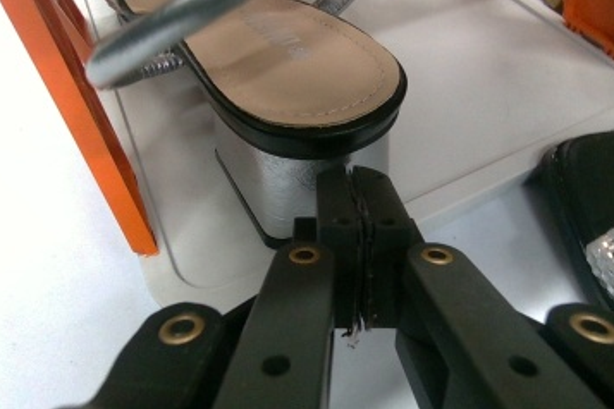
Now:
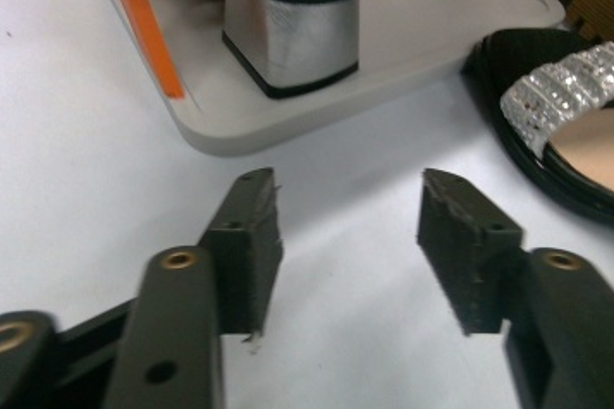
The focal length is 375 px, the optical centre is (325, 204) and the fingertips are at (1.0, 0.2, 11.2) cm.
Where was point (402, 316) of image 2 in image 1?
out of view
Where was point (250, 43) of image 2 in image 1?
[244, 181]
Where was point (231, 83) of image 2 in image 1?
[222, 221]
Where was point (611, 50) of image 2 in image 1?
out of view
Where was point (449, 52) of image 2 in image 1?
[510, 163]
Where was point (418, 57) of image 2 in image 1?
[468, 173]
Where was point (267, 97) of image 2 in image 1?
[265, 245]
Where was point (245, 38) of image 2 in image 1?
[239, 174]
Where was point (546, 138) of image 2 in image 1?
out of view
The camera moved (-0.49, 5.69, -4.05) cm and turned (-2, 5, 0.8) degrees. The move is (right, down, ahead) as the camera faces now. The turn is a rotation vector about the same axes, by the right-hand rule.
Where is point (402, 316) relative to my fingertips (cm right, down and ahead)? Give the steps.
Match in image 1: out of view, so can't triangulate
Depth by eye ≈ 13.1 cm
Right of the camera = (x - centre x) * depth / focal length = (402 - 325) * 13.1 / 375 = 2.7 cm
Down from the camera = (y - centre y) * depth / focal length = (316 - 204) * 13.1 / 375 = 3.9 cm
From the fingertips = (right, down, depth) - fingertips = (2.7, 3.9, 13.1) - (1.0, 0.2, 11.2) = (1.7, 3.7, 1.9) cm
Between the fingers? no
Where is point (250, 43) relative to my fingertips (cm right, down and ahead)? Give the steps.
Match in image 1: (244, 181)
Lens distortion: small
With the camera's turn undone = (244, 181) rotated by (2, -5, -0.8) degrees = (208, 169)
Disparity in y = 169 - 43 = 126 px
Pixels from centre = 169 - 204 = -35 px
Depth = (focal length * move down - pixels from centre * move ahead) / disparity = (375 * 5.69 - (-35) * (-4.05)) / 126 = (2133.75 - 141.75) / 126 = 1992 / 126 = 15.8 cm
Right of the camera = (x - centre x) * depth / focal length = (250 - 325) * 15.8 / 375 = -3.2 cm
Down from the camera = (y - centre y) * depth / focal length = (43 - 204) * 15.8 / 375 = -6.8 cm
From the fingertips = (right, down, depth) - fingertips = (-3.2, -6.8, 15.8) - (1.0, 0.2, 11.2) = (-4.2, -7.0, 4.6) cm
Between the fingers? no
